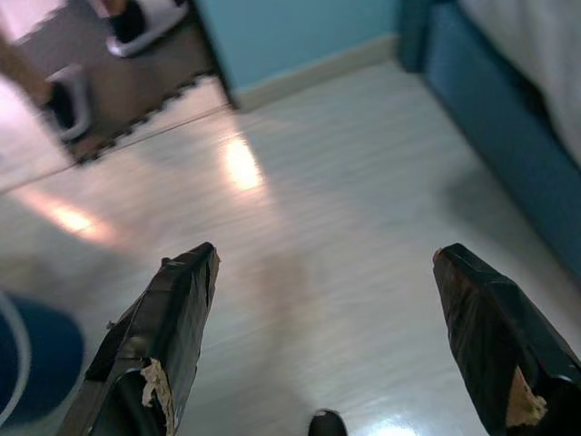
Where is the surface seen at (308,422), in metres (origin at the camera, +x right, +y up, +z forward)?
(0.031, -0.356, 0.623)

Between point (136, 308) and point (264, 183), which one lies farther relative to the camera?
point (264, 183)

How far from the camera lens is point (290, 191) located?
2.663 feet

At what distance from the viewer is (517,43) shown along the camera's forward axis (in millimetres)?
517

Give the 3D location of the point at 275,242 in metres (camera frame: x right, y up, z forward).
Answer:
(-0.031, -0.061, 0.773)

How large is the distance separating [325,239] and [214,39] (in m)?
0.453

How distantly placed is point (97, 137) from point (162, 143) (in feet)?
0.514

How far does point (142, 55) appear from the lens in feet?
3.161

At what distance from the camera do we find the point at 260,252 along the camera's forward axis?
2.517 feet

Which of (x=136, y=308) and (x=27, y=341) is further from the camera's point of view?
(x=27, y=341)

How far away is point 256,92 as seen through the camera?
0.835m

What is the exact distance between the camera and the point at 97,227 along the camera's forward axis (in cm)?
83.2

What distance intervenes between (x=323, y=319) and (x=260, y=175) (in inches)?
13.51

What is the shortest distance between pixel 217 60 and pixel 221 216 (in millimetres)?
324

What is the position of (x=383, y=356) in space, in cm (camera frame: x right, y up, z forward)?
(16.4, -25.1, 64.5)

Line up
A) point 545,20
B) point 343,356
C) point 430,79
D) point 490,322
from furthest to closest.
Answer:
1. point 430,79
2. point 343,356
3. point 545,20
4. point 490,322

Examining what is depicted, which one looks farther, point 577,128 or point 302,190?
point 302,190

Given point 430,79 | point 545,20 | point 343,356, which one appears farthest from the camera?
point 430,79

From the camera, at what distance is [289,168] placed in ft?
2.726

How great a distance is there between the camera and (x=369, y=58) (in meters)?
0.857

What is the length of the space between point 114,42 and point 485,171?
0.946m

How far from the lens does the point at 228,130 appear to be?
88.9 centimetres

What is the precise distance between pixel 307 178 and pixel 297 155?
2.45 inches
